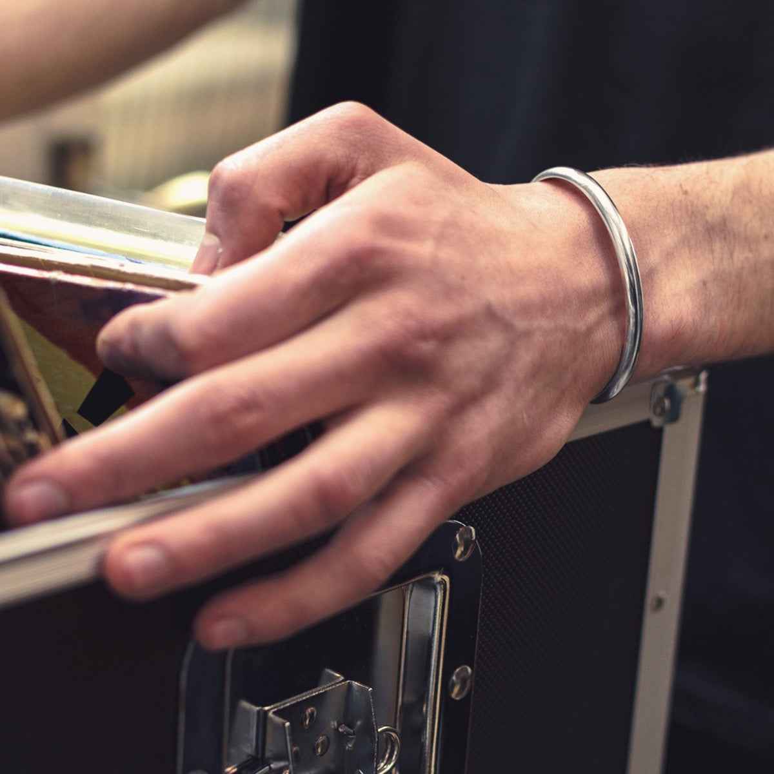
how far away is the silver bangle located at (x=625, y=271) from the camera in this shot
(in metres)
About 0.368 metres from the camera.
